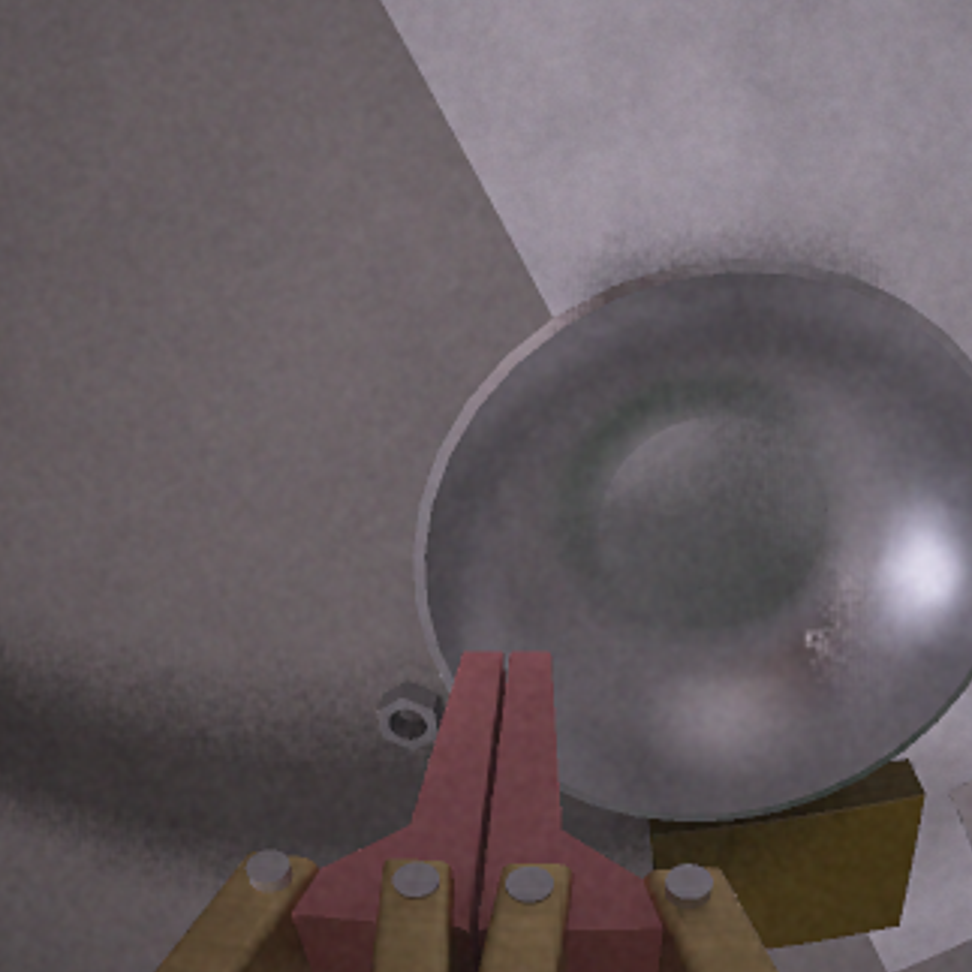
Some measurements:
Prompt: For a straight-on approach to the nut near [404, 726], what lateral and vertical repositioning does the gripper need first? Round it.
Response: left by 0.05m, down by 0.11m

Prompt: Are my fingertips within 0.2m of the spot at pixel [576, 383]?
Response: yes

Prompt: Shift the hand to face the box near [811, 859]: how much over and up or down? Round it.
Response: right by 0.09m, down by 0.16m

Prompt: How far ahead along the tool axis is the nut near [404, 726] from the TCP? Round it.
Response: 0.12m

Prompt: left or right of the gripper, the bowl near [729, 534]?
Response: right

Prompt: Determine if the end effector, advanced 0.24m along its pointing direction, would still be short of the box near [811, 859].
Response: no

Prompt: how far from the spot at pixel [356, 639] are the gripper tips right now
Round it.
Response: 0.16m

Prompt: Does the TCP fall short of the bowl near [729, 534] after 0.2m along its heading?
Response: no

